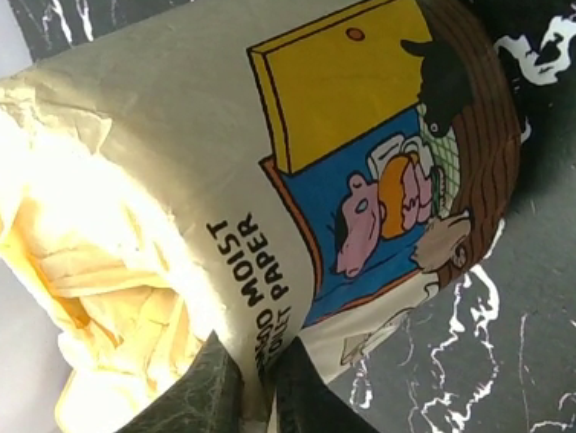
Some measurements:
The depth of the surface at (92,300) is 155 millimetres.
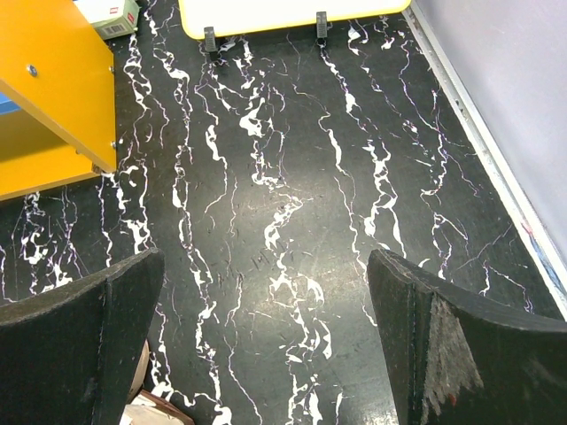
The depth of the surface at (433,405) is 89 millimetres.
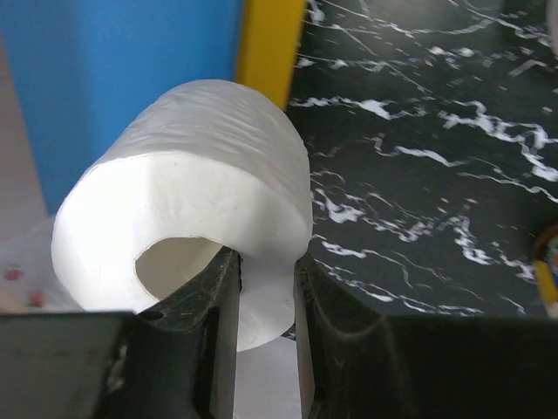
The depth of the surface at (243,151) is 125 millimetres.
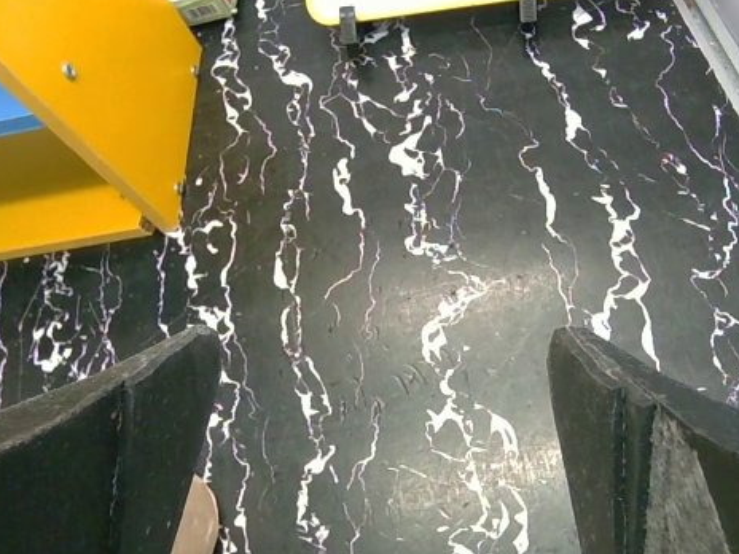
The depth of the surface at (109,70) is 440 millimetres.
